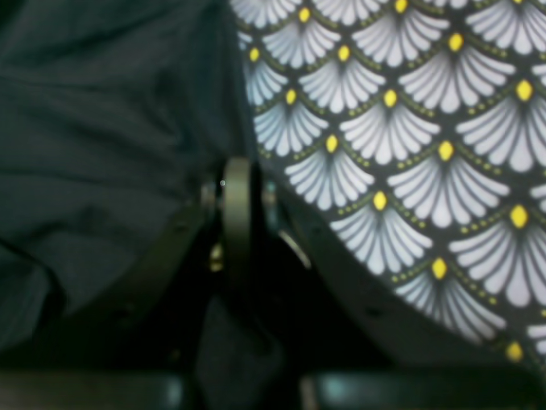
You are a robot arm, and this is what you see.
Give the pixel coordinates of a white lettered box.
White lettered box not visible
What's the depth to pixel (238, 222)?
9.4 cm
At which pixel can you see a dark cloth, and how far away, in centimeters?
(57, 143), 14.8 cm
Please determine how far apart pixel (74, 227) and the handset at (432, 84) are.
Not visible
